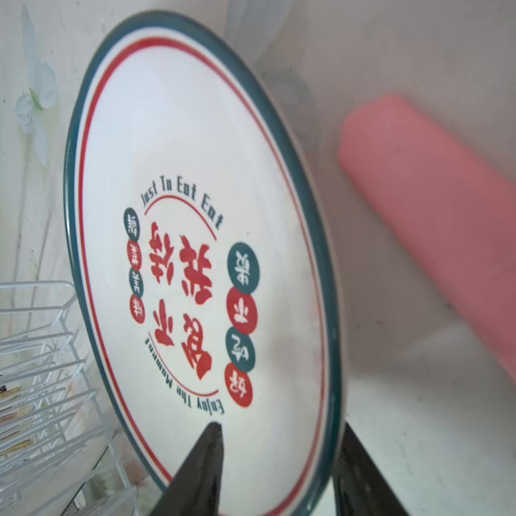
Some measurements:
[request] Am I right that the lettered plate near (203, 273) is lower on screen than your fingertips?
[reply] No.
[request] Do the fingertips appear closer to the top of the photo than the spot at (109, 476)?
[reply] Yes.
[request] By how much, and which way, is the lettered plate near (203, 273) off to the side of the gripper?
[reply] 3.2 centimetres left.
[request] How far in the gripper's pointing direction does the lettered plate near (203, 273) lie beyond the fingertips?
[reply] About 5.6 centimetres, forward only.
